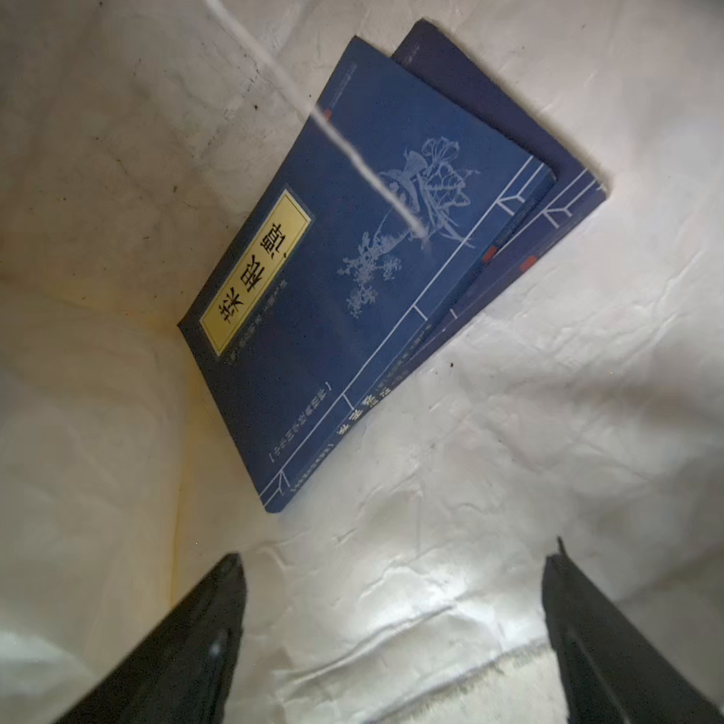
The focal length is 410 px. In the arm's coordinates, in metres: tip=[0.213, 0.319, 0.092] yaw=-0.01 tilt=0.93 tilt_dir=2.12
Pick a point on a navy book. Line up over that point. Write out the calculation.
Navy book: at (327, 292)
Spot straight below the gripper: (519, 545)
Error right in the image: about -0.071 m
Error up in the image: about 0.102 m
Image right, in the arm's axes = (cos(yaw), sin(yaw)) = (cos(-0.01), sin(-0.01)) = (1.000, -0.010)
Image up, in the arm's axes = (-sin(yaw), cos(yaw)) = (0.010, 1.000)
Move = error right * image right + error up * image up = -0.071 * (1.000, -0.010) + 0.102 * (0.010, 1.000) = (-0.070, 0.103) m
New position = tip + move = (0.213, 0.319) + (-0.070, 0.103) = (0.143, 0.422) m
Distance to move = sqrt((-0.070)^2 + 0.103^2) = 0.125 m
Lined up before moving (within 0.02 m)? 0.125 >= 0.02, so no
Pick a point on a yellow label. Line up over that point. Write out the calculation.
Yellow label: at (279, 234)
Spot straight below the gripper: (519, 545)
Error right in the image: about -0.100 m
Error up in the image: about 0.137 m
Image right, in the arm's axes = (cos(yaw), sin(yaw)) = (cos(-0.01), sin(-0.01)) = (1.000, -0.010)
Image up, in the arm's axes = (-sin(yaw), cos(yaw)) = (0.010, 1.000)
Move = error right * image right + error up * image up = -0.100 * (1.000, -0.010) + 0.137 * (0.010, 1.000) = (-0.099, 0.138) m
New position = tip + move = (0.213, 0.319) + (-0.099, 0.138) = (0.114, 0.457) m
Distance to move = sqrt((-0.099)^2 + 0.138^2) = 0.170 m
Lined up before moving (within 0.02 m)? 0.170 >= 0.02, so no
